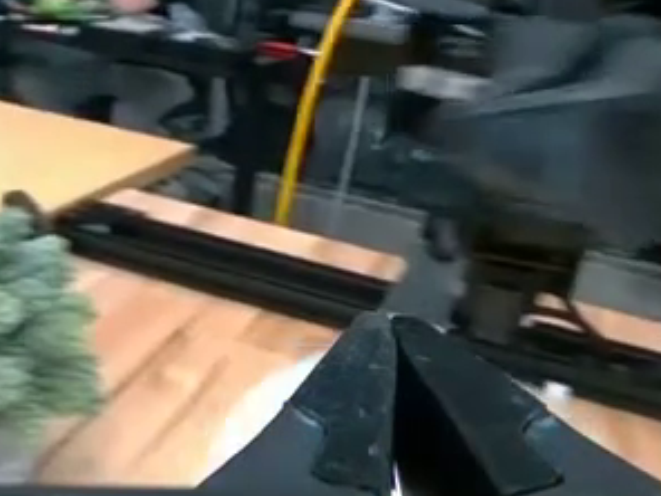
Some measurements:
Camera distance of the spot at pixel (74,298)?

0.329 m

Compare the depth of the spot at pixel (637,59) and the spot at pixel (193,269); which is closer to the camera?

the spot at pixel (637,59)

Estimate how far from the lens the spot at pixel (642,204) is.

0.216 m

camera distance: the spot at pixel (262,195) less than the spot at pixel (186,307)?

no

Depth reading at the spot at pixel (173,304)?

0.556 m

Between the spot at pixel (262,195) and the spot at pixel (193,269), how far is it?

1.939 m

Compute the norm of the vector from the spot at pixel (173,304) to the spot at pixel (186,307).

0.011 m

